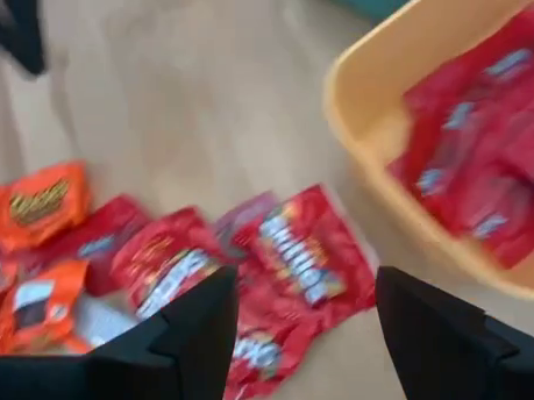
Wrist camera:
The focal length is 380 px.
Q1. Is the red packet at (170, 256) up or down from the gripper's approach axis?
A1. You'd move down.

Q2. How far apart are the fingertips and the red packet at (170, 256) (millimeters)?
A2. Approximately 146 mm.

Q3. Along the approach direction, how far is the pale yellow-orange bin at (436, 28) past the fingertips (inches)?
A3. The pale yellow-orange bin at (436, 28): 6 in.

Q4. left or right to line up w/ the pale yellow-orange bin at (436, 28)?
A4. The pale yellow-orange bin at (436, 28)? right.

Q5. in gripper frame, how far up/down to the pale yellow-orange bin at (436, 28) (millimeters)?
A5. You'd move 78 mm up.

